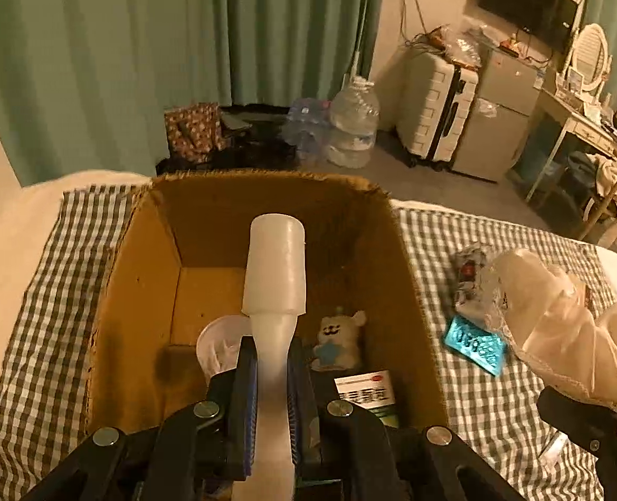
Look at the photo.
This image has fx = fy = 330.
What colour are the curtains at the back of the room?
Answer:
The curtains are green.
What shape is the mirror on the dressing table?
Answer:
Oval
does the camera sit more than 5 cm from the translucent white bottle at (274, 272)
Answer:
yes
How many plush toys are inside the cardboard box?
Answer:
Just one
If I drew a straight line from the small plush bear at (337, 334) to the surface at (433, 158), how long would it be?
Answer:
162.9 cm
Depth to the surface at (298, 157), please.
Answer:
155.8 cm
